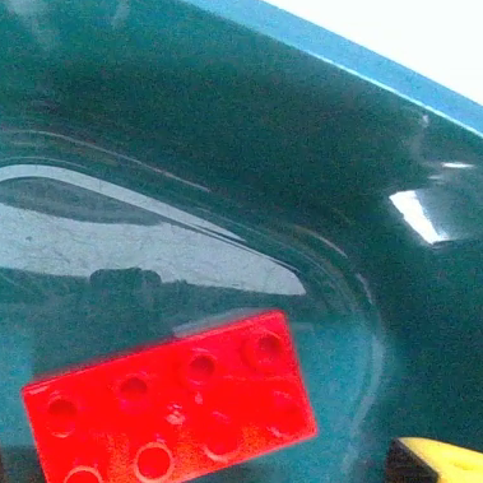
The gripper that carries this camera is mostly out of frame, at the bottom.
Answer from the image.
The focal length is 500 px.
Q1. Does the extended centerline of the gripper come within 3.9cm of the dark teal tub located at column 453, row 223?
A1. No

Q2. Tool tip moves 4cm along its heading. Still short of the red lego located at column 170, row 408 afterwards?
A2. No

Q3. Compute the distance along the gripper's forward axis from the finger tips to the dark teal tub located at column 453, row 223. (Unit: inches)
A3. The dark teal tub located at column 453, row 223 is 1.0in ahead.

